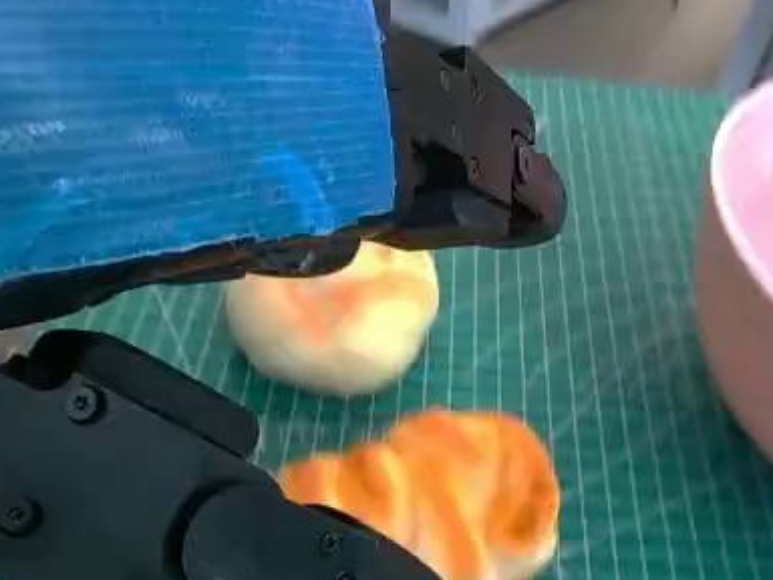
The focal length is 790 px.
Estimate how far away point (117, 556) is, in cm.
8.6
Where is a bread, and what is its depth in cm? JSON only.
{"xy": [341, 335], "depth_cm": 27.7}
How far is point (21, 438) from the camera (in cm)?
7.9
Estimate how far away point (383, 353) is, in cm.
28.1
